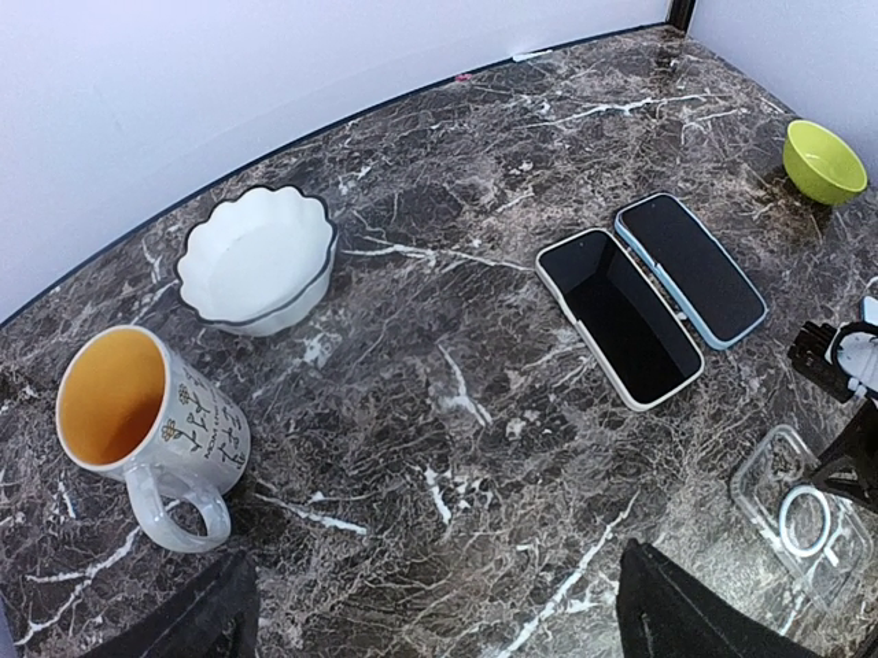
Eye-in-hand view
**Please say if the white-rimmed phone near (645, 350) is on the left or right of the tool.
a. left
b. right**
b

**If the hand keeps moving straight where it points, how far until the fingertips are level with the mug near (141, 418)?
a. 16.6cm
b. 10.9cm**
a

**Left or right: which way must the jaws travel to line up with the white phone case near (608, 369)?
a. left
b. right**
b

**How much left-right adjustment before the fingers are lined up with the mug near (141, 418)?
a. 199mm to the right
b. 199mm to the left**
b

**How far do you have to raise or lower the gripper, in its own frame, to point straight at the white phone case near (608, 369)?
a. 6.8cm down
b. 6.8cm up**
a

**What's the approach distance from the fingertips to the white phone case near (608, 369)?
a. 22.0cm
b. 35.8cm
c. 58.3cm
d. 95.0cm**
a

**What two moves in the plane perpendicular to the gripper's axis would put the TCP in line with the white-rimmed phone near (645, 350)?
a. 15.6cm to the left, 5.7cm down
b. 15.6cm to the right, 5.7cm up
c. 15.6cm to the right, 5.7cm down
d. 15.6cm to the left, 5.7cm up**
c

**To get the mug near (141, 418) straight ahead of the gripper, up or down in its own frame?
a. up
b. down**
b

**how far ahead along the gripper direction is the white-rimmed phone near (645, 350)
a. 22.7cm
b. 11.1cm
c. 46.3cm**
a

